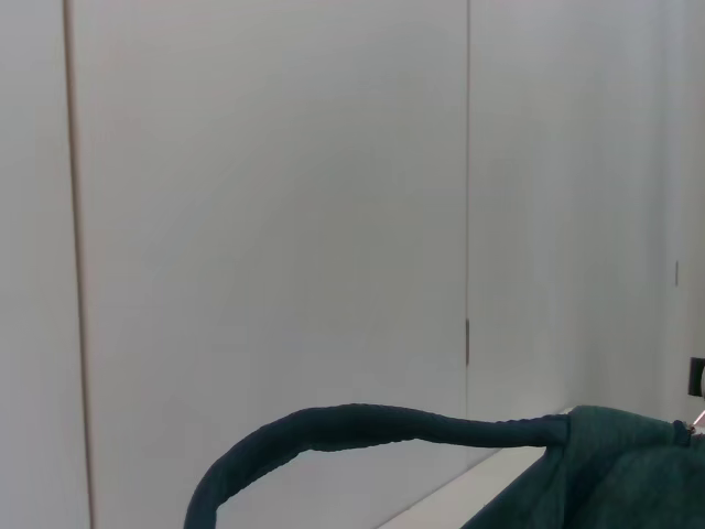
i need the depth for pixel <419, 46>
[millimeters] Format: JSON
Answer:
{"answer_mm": 529}
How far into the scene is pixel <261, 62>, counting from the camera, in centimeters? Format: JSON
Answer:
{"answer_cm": 40.3}
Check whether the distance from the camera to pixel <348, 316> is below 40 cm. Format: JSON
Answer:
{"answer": false}
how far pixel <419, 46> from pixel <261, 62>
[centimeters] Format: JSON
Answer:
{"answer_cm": 17.3}
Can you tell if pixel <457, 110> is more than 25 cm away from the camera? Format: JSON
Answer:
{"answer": true}
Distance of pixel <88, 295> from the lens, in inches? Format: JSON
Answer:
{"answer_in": 12.8}
